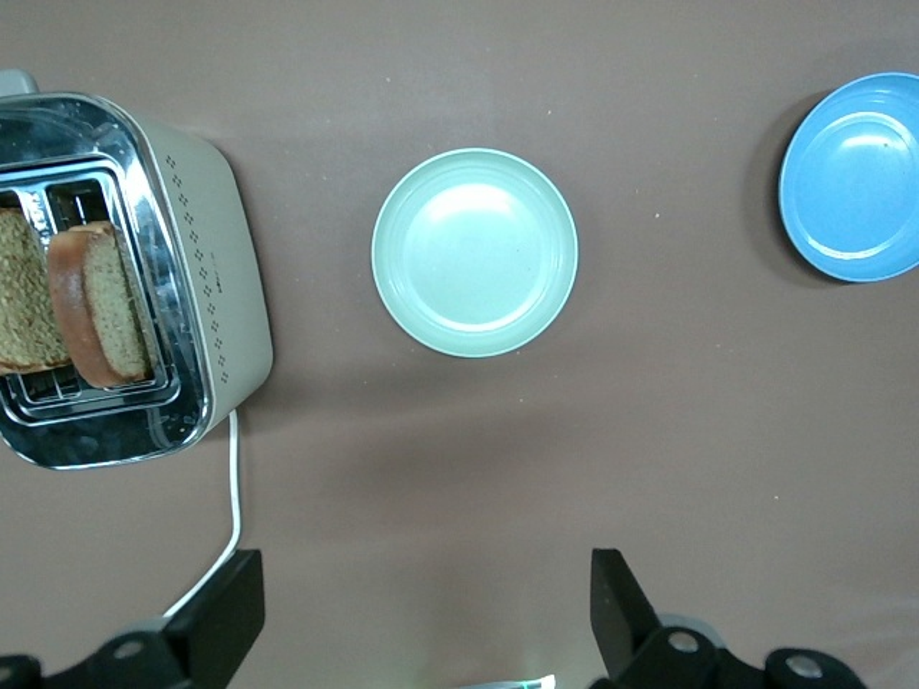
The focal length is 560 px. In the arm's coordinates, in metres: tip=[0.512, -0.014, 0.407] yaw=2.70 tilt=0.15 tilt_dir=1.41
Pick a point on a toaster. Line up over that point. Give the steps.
Toaster: pixel (84, 161)
Going straight down, the gripper lands at: (436, 320)
Offset right in the picture ≈ -0.219 m
Offset up in the picture ≈ 0.139 m
Picture right, in the arm's axes = (cos(yaw), sin(yaw)) = (cos(2.70), sin(2.70)) = (-0.904, 0.427)
Picture up, in the arm's axes = (-sin(yaw), cos(yaw)) = (-0.427, -0.904)
Move = offset right × picture right + offset up × picture up = -0.219 × (-0.904, 0.427) + 0.139 × (-0.427, -0.904) = (0.139, -0.219) m
Goal = tip + move = (0.512, -0.014) + (0.139, -0.219) = (0.651, -0.233) m
Length of the move = √(0.139² + (-0.219)²) = 0.259 m
Lined up to begin with (within 0.02 m)? 0.259 ≥ 0.02, so no
